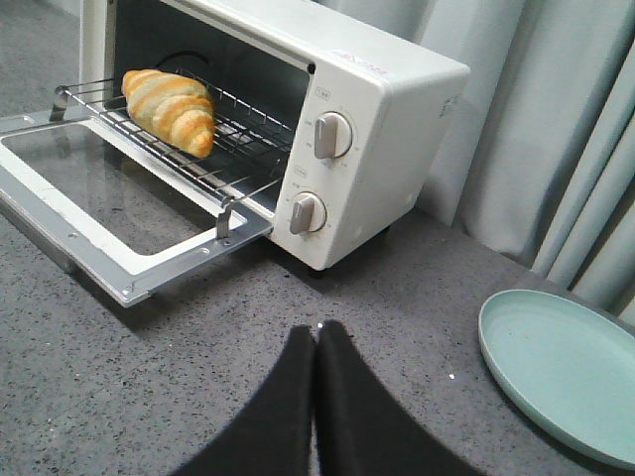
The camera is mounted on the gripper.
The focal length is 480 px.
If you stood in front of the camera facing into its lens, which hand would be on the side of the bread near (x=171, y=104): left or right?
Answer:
Right
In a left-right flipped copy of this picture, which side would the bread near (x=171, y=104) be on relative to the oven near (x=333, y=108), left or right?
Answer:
Right
